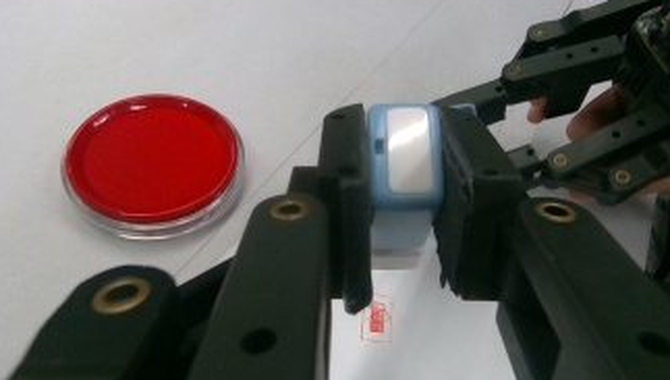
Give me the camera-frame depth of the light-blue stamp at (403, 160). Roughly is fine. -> Roughly 100 mm.
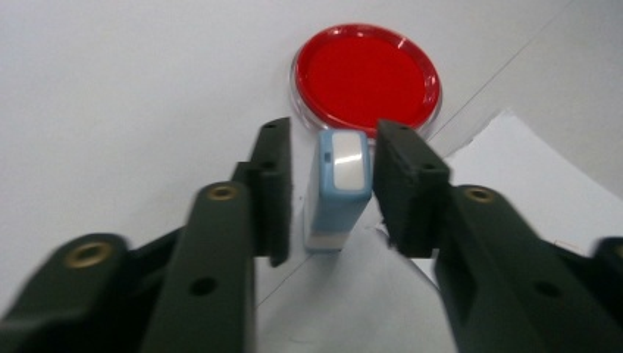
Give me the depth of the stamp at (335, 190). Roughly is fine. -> Roughly 85 mm.
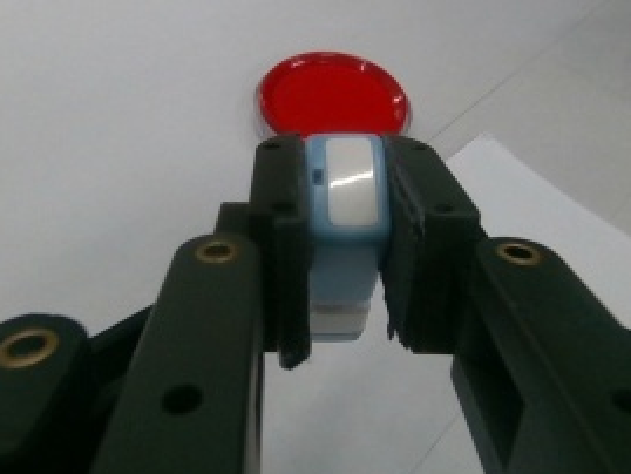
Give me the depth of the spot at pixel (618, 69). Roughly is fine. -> Roughly 321 mm.
